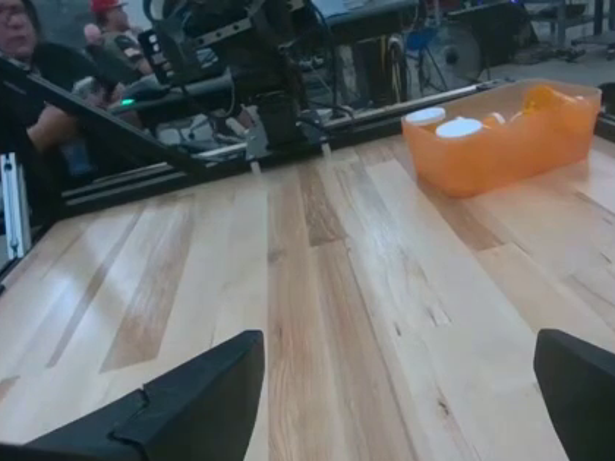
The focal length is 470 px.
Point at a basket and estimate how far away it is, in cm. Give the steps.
Location: (501, 158)
Edges: (414, 164), (600, 104)
Size in pixels = √((600 - 414)² + (164 - 104)²) = 195 px
Real size ≈ 20.1 cm
Depth = focal length · real size / size in pixels = 470 · 20.1 / 195 = 48.4 cm
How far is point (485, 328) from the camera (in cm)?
31.8
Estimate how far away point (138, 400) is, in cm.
7.0
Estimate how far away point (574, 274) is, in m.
0.35
